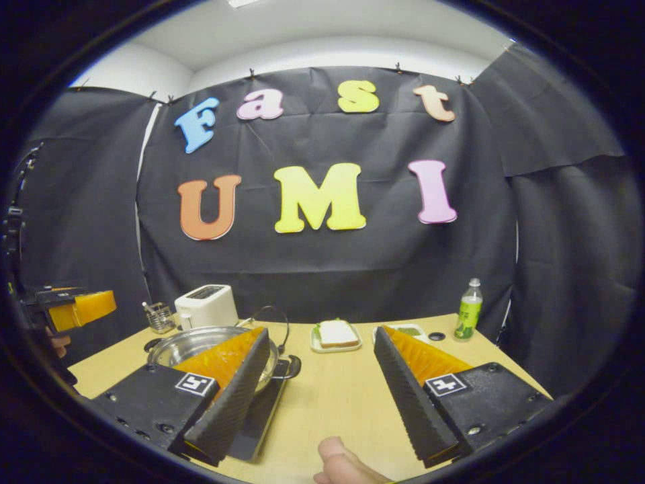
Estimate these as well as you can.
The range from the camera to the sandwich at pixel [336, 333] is 578 millimetres.
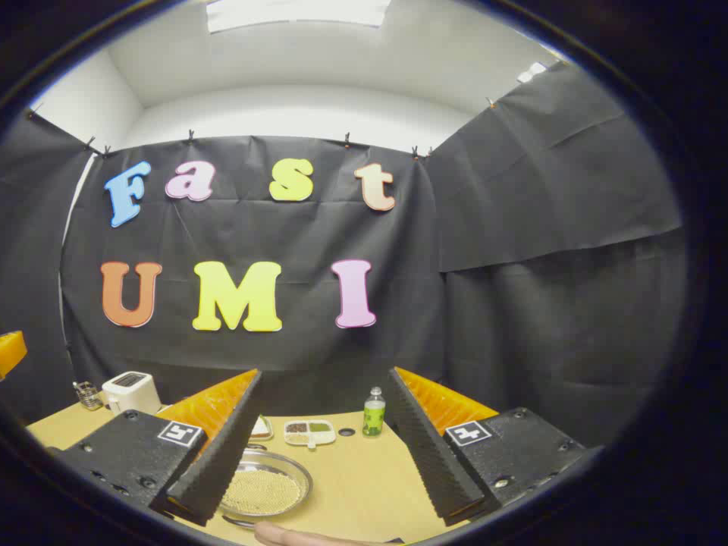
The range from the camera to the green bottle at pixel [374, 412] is 612 millimetres.
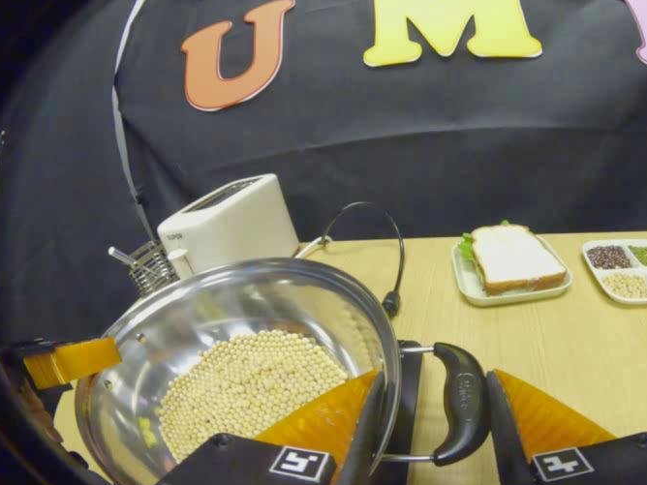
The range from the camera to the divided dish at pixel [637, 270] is 254 millimetres.
